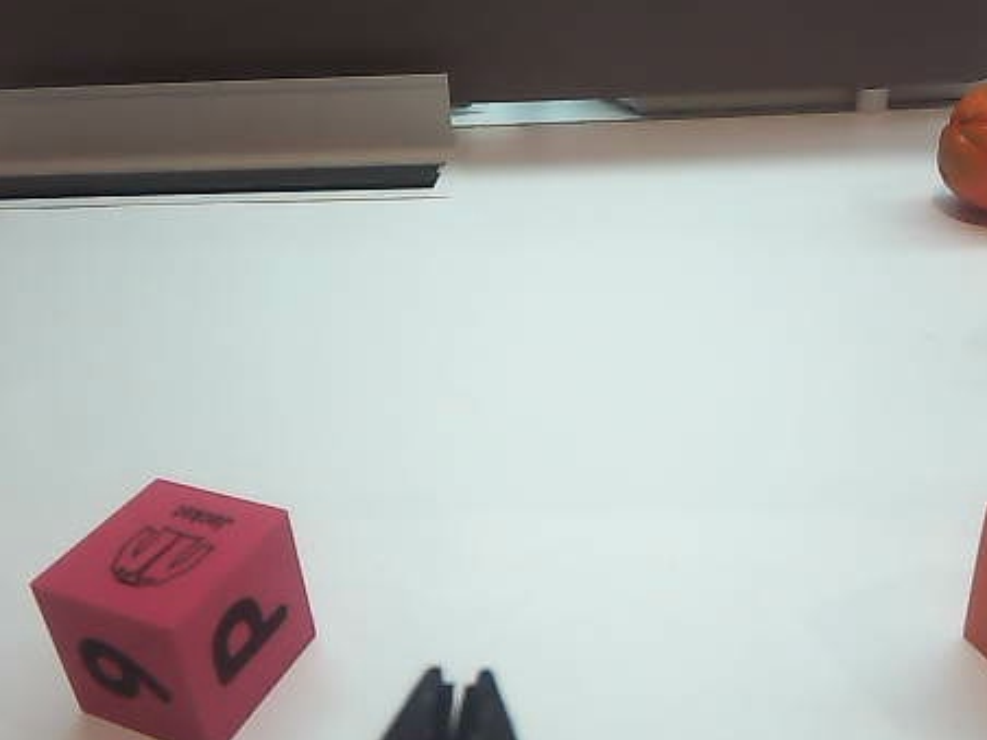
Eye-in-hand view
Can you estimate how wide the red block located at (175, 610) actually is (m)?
About 0.070 m, judging by the image.
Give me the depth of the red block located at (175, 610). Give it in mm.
About 263 mm.
